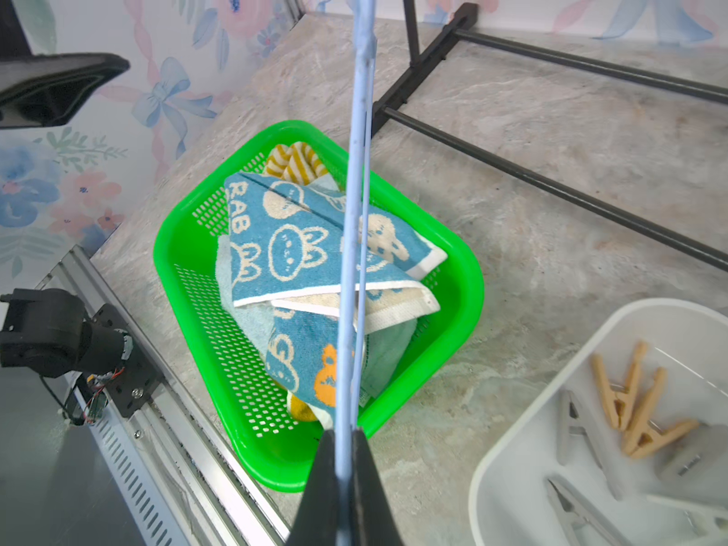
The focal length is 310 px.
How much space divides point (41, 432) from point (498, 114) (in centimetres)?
80.5

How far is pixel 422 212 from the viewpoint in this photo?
0.304 meters

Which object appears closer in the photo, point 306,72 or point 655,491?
point 655,491

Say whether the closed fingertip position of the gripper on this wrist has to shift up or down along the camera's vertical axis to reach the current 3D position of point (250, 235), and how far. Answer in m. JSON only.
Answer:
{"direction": "up", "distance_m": 0.086}

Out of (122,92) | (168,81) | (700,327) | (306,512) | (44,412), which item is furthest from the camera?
(168,81)

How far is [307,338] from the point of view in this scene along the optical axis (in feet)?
0.843

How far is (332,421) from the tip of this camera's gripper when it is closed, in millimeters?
196

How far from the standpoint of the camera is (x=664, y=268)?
322 mm

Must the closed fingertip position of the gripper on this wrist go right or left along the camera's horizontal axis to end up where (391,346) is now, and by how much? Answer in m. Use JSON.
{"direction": "right", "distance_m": 0.031}

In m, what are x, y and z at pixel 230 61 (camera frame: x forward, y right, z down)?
(0.704, -0.314, -0.462)

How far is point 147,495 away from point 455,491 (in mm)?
357

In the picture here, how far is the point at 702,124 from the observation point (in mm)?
372

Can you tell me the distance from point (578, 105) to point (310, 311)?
0.445 m

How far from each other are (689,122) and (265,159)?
529 mm

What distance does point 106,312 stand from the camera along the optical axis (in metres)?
0.494

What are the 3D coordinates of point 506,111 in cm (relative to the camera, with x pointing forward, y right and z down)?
(45.4, 20.5, -21.9)

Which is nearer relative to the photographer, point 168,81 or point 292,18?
point 168,81

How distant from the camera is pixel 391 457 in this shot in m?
0.311

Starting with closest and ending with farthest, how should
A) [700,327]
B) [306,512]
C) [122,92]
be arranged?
[306,512] < [700,327] < [122,92]

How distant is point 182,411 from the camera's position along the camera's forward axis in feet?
1.290

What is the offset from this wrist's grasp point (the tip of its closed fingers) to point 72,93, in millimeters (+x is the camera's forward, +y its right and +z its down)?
(54, -146, -137)

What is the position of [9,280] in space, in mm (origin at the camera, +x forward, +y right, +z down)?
(550, -675, 13)

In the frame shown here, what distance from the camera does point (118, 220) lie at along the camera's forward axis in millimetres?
651

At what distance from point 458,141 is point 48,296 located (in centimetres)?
55.7

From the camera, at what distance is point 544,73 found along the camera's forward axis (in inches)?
18.22

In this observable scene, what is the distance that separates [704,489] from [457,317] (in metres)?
0.221

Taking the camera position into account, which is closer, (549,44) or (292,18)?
(549,44)
